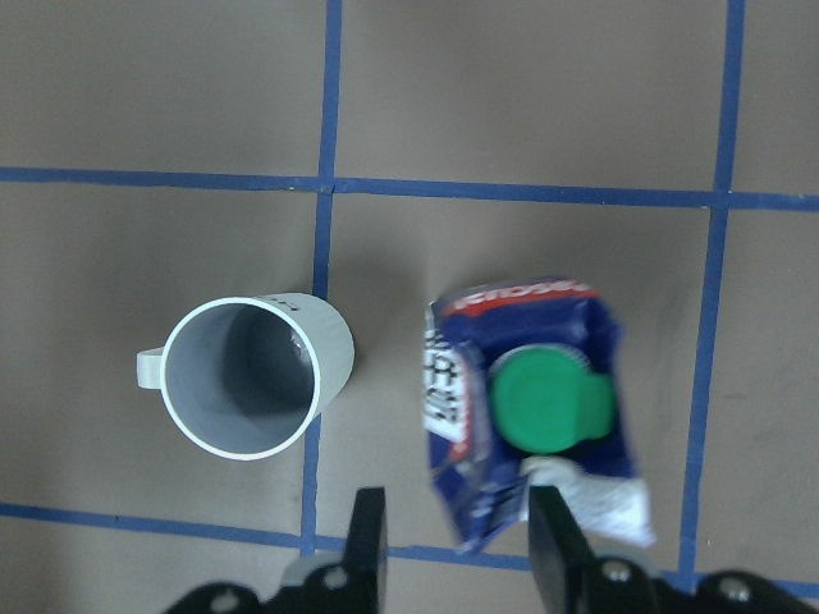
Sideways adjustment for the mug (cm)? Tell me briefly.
Something like 12.1 cm left.

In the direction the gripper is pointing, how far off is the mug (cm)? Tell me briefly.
Still 22.8 cm.

